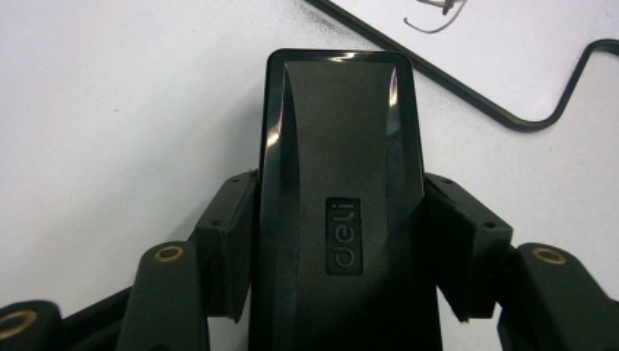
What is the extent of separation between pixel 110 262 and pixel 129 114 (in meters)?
0.062

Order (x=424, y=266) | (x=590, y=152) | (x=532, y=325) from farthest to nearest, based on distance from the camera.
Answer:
(x=590, y=152)
(x=424, y=266)
(x=532, y=325)

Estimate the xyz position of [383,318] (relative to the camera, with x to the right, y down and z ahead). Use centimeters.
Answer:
(1.7, 3.2, 7.2)

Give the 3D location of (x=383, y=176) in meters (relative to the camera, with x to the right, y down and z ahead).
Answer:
(0.019, 0.000, 0.082)

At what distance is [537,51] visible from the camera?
0.162 meters

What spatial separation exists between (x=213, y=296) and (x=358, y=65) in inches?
2.83

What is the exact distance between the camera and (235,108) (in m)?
0.141

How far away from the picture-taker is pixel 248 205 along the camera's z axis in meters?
0.080

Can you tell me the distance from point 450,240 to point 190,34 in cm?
14.6

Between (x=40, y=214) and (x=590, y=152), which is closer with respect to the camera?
(x=40, y=214)

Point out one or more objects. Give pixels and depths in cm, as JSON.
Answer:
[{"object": "black whiteboard eraser", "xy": [339, 198], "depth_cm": 8.0}]

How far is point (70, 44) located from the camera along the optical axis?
0.477 feet

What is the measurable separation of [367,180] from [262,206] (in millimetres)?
28

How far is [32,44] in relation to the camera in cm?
14.4

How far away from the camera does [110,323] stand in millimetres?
58

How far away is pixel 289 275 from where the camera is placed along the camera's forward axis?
0.074 metres

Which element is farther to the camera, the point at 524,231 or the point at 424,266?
the point at 524,231

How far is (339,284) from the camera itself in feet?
0.242
